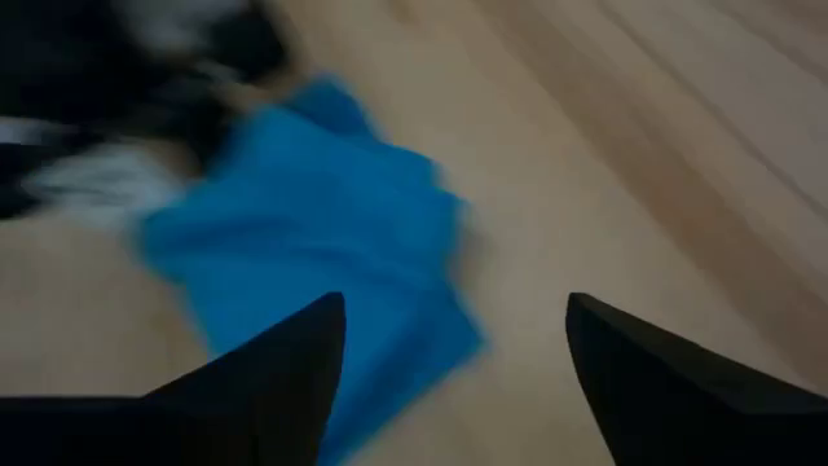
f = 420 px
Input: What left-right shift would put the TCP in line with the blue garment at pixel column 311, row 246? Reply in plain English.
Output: Seen from the wrist camera, the blue garment at pixel column 311, row 246 is offset from the fingertips by 6.3cm to the left.
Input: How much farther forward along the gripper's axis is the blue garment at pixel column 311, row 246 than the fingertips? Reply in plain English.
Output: The approach depth from the fingertips to the blue garment at pixel column 311, row 246 is about 9.8cm.
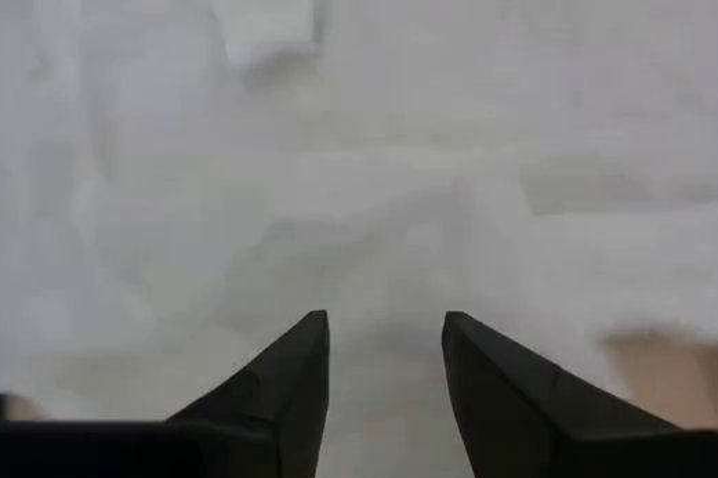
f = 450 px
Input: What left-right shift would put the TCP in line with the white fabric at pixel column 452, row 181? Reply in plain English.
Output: Seen from the wrist camera, the white fabric at pixel column 452, row 181 is offset from the fingertips by 3.9cm to the right.
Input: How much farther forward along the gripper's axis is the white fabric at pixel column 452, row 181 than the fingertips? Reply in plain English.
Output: The approach depth from the fingertips to the white fabric at pixel column 452, row 181 is about 10.7cm.
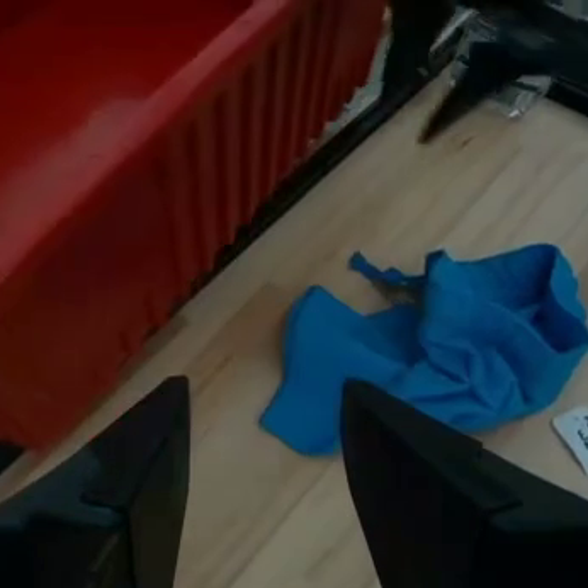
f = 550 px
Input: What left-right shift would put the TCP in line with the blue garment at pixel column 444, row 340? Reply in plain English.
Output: Seen from the wrist camera, the blue garment at pixel column 444, row 340 is offset from the fingertips by 14.5cm to the right.
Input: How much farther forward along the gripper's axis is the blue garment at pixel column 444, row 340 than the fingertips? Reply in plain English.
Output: The approach depth from the fingertips to the blue garment at pixel column 444, row 340 is about 27.1cm.
